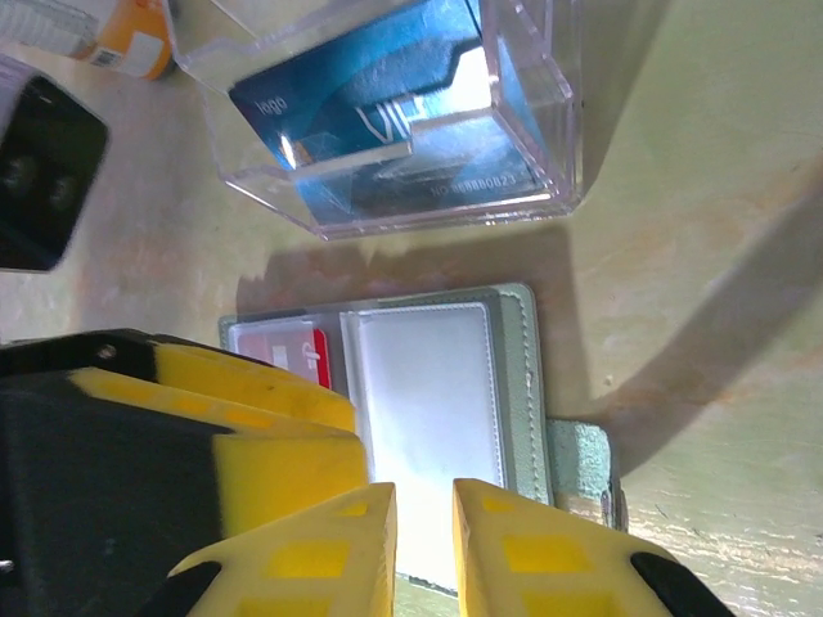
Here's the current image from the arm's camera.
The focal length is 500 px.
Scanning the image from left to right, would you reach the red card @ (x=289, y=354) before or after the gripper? before
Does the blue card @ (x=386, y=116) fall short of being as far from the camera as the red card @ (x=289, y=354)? yes
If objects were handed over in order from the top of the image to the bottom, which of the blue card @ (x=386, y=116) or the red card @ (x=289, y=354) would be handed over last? the red card
